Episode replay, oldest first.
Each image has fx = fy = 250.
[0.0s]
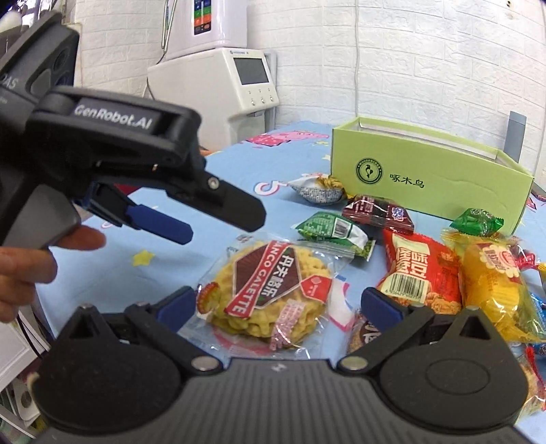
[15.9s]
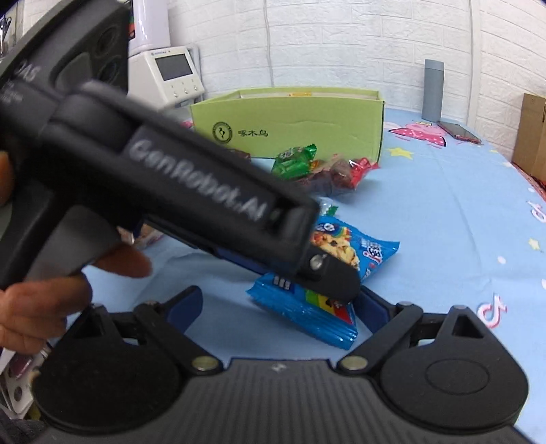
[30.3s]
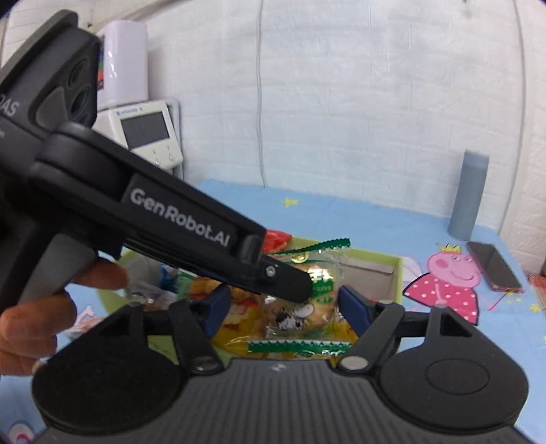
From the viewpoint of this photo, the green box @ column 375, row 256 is 25 cm away.
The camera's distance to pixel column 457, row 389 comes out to 4 cm.
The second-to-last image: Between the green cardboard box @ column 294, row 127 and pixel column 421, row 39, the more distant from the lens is pixel column 421, row 39.
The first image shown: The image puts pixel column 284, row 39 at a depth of 73 cm.
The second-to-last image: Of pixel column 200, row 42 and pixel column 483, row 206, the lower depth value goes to pixel column 483, row 206.
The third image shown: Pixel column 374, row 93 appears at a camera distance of 50 cm.
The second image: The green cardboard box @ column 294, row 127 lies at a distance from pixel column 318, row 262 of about 27 cm.
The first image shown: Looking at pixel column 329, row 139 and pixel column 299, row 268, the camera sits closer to pixel column 299, row 268.
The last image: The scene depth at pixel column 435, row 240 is 46 cm.
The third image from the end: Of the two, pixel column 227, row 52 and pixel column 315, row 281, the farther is pixel column 227, row 52.
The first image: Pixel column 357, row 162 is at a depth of 31 cm.
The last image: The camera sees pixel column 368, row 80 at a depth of 49 cm.
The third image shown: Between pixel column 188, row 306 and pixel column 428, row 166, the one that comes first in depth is pixel column 188, row 306.
